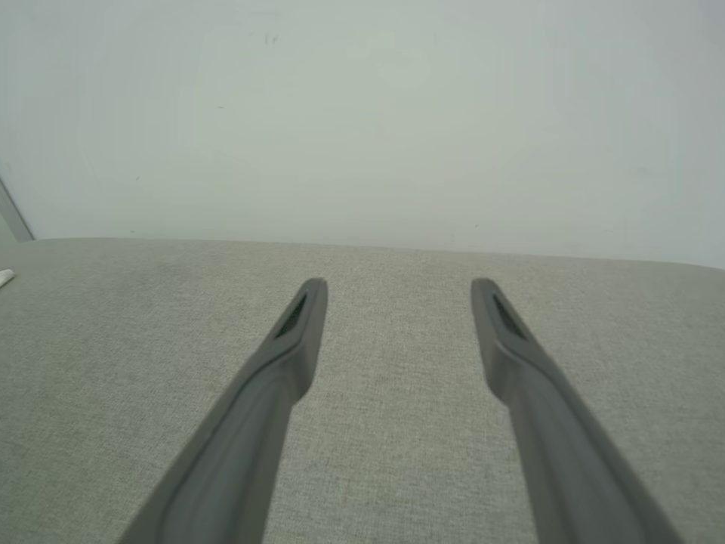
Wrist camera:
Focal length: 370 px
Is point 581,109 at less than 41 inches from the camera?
yes
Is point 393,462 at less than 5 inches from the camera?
no
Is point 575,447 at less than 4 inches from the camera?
yes
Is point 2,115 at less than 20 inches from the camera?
no
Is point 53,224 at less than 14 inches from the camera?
no
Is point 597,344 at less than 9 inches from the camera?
no
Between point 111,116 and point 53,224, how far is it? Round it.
13 inches
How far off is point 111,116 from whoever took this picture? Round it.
26 inches
